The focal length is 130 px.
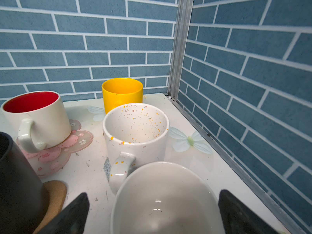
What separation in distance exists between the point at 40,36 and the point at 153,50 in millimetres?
328

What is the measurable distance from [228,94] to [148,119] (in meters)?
0.224

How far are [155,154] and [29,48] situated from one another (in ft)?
1.460

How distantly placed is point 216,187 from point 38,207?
0.254 metres

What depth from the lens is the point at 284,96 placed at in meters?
0.229

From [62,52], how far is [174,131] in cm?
38.5

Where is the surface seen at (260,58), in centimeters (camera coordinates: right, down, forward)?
(19.5, -10.2, 25.7)

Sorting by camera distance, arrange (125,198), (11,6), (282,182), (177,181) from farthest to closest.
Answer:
(11,6)
(282,182)
(177,181)
(125,198)

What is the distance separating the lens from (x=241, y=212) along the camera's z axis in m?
0.072

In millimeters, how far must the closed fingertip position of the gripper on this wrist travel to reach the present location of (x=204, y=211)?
65

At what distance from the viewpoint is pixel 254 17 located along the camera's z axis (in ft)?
0.854

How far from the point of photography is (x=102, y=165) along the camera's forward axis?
23.4 centimetres

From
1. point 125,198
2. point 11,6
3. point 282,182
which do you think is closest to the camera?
point 125,198

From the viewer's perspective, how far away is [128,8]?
1.280 ft

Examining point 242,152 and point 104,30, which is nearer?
point 242,152

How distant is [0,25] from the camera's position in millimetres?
309

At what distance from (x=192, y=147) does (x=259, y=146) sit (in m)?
0.132

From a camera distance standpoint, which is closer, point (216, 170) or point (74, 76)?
point (216, 170)

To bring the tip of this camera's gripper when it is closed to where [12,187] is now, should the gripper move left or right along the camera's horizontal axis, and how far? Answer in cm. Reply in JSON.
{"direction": "left", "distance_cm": 13.3}

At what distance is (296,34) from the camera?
210 mm

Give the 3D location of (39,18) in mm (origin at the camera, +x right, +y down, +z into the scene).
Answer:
(-296, -232, 328)

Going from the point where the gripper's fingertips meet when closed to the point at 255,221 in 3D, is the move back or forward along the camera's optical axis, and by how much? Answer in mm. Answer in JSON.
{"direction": "back", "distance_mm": 28}

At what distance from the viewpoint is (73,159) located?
0.240m

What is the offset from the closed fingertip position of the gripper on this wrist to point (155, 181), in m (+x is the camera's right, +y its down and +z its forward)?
(0.003, 0.014, 0.051)

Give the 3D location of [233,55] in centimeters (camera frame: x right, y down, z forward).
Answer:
(17.4, -12.9, 30.8)

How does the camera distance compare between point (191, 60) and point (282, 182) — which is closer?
point (282, 182)

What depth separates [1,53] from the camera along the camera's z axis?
331mm
